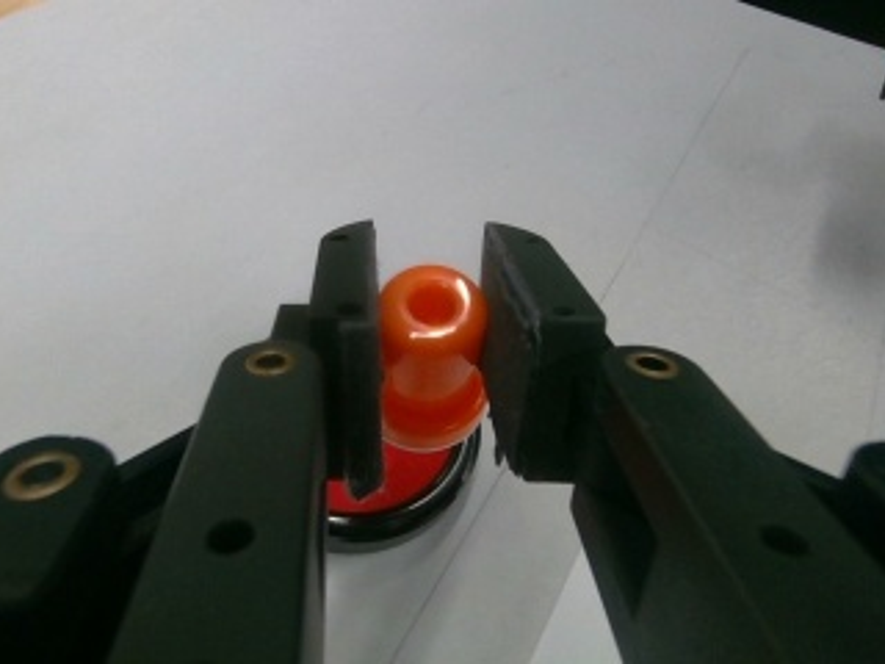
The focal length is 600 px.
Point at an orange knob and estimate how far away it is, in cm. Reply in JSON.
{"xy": [432, 314], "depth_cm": 10.5}
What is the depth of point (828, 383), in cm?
20.0
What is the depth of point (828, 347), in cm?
21.0
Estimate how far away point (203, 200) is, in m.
0.219
